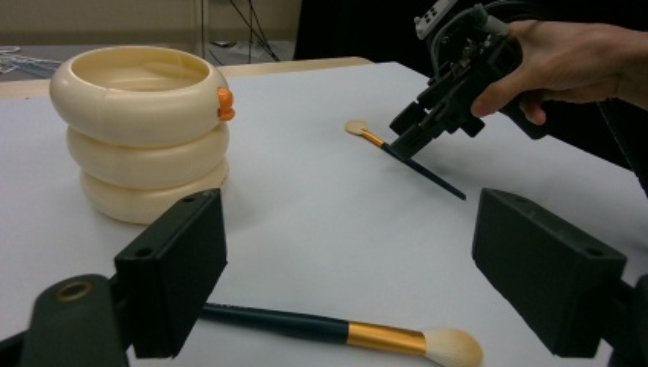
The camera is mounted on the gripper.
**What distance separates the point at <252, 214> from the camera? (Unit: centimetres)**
That's 26.6 cm.

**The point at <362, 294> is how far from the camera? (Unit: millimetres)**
Estimated at 225 mm.

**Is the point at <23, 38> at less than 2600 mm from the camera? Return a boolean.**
True

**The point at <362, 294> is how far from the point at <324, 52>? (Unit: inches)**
56.9 in or so.

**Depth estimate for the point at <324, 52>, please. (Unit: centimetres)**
That's 150.5 cm.

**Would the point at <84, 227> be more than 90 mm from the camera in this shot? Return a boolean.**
True

